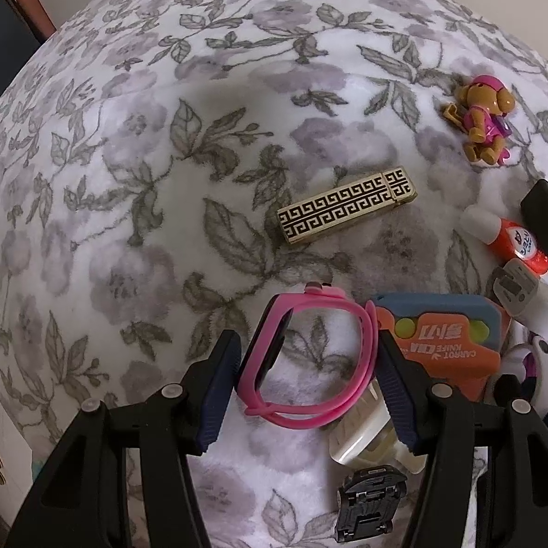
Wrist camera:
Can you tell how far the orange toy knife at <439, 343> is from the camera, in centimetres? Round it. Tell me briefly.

12 cm from the camera.

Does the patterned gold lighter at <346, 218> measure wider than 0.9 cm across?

Yes

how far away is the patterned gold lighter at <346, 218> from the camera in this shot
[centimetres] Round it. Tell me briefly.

About 15 cm from the camera.

